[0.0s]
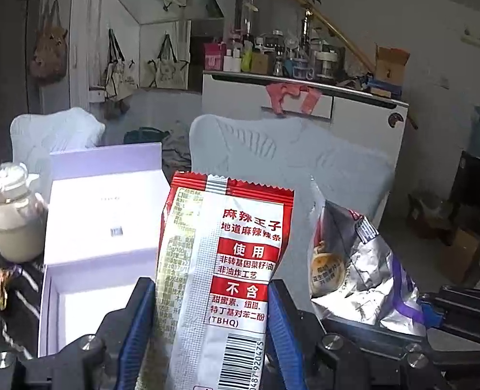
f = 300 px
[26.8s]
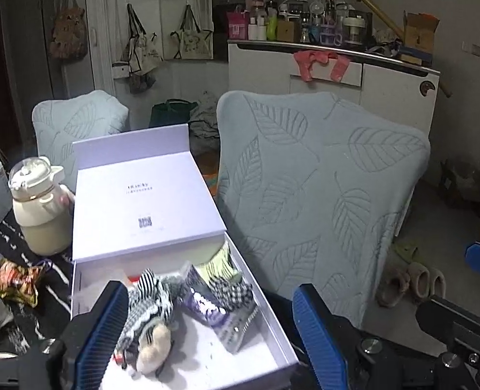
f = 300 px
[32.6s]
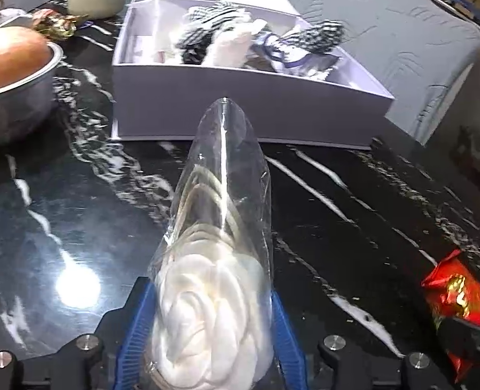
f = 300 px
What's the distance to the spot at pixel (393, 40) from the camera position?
47.9 cm
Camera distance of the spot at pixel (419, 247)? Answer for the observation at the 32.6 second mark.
19.5 cm
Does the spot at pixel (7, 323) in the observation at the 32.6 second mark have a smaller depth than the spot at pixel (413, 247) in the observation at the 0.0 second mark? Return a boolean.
True
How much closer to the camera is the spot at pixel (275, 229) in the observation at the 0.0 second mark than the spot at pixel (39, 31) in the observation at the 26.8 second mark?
205.6 cm
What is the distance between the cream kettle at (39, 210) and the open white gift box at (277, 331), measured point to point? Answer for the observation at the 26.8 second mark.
38.1 cm
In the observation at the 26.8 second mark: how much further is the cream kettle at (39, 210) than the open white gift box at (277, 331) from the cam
9.1 cm
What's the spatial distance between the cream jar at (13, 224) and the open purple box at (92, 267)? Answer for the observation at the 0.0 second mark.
16.0 cm
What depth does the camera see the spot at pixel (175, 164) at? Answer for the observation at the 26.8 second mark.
53.6 cm
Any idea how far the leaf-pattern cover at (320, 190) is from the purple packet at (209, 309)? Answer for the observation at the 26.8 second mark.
35.1 cm
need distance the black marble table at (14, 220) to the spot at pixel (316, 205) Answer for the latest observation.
19.0 cm
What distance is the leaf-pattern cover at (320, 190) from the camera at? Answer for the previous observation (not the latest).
57.6 cm
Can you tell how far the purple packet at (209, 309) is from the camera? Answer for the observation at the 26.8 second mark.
31.9 cm
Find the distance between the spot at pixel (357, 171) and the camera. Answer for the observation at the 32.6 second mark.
23.6 cm
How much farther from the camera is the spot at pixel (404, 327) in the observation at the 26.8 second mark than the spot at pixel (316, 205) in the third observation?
91.8 cm
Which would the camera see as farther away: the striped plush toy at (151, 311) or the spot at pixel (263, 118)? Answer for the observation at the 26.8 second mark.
The spot at pixel (263, 118)
